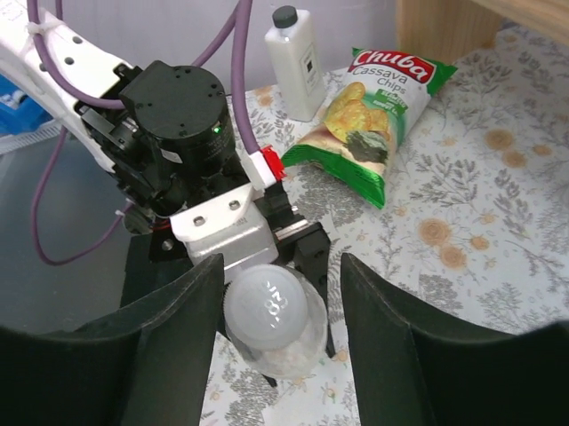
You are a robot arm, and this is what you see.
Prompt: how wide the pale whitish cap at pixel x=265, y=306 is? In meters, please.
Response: I'd say 0.031 m.

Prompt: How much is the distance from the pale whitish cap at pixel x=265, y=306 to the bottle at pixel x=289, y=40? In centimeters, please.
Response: Looks like 45.8 cm.

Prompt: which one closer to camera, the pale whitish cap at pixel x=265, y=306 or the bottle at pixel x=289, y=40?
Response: The pale whitish cap is closer to the camera.

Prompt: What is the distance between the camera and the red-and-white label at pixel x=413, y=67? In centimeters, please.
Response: Approximately 50.2 cm.

